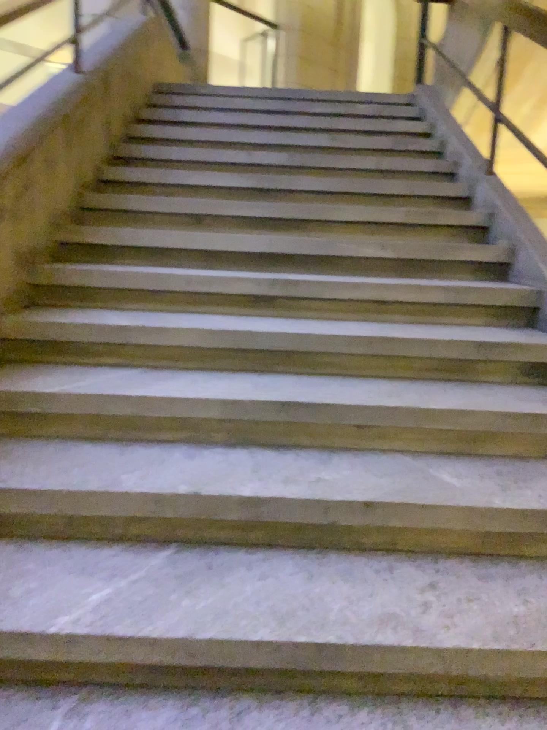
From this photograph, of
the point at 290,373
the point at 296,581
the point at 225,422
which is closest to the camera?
the point at 296,581

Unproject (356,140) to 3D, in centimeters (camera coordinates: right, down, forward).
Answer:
(52, -136, 382)

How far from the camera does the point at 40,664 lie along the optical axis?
49.2 inches

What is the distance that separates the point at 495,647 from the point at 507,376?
1.09 meters

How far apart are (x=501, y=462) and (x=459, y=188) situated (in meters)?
1.86

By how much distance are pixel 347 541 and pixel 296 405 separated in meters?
0.42

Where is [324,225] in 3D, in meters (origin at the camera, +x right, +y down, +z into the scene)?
(0.25, -0.62, 2.87)

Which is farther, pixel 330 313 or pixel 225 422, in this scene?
pixel 330 313

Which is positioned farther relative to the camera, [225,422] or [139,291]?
[139,291]

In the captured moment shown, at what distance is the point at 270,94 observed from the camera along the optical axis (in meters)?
4.62

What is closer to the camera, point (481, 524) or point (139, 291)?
point (481, 524)

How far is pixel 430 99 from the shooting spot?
4379 millimetres

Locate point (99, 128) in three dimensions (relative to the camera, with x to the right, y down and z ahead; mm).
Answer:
(-909, -1202, 3215)

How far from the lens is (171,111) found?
4.27 meters

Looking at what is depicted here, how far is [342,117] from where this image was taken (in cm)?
417

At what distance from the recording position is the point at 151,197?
3061 mm

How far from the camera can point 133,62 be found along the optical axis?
155 inches

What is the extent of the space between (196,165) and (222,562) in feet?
8.57

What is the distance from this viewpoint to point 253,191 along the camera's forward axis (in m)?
3.23

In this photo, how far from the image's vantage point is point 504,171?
4.59m

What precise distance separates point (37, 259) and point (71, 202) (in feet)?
1.94

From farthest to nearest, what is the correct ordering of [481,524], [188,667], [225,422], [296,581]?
1. [225,422]
2. [481,524]
3. [296,581]
4. [188,667]

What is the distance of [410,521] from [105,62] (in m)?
2.93
